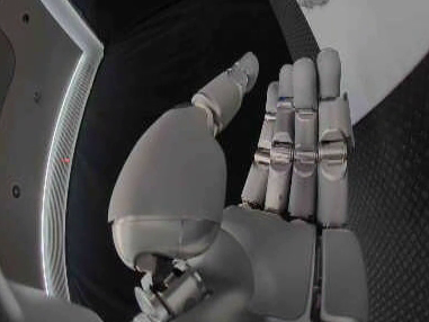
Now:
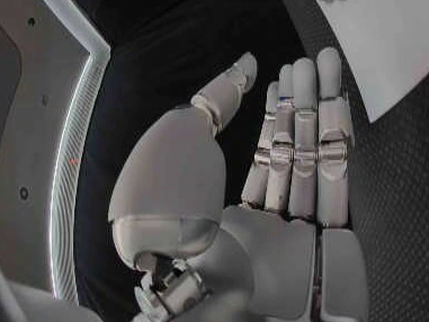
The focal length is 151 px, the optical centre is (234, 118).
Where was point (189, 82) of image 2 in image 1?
[183, 82]
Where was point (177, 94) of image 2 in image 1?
[169, 94]
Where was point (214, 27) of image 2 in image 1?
[207, 28]
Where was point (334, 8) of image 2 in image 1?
[314, 14]
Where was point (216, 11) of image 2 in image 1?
[209, 12]
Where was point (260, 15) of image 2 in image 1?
[252, 17]
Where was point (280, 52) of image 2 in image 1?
[271, 54]
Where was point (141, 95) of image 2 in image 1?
[133, 94]
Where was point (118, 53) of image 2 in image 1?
[111, 52]
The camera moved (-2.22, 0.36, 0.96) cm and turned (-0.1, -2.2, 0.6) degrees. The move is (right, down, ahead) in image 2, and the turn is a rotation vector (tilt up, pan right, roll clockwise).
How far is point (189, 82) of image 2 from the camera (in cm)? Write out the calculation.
Match in image 1: (183, 82)
Lens distortion: too large to triangulate
Estimated depth ≈ 92.8 cm
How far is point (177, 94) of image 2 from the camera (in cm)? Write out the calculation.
Match in image 1: (169, 94)
Lens distortion: too large to triangulate
Estimated depth ≈ 92.5 cm
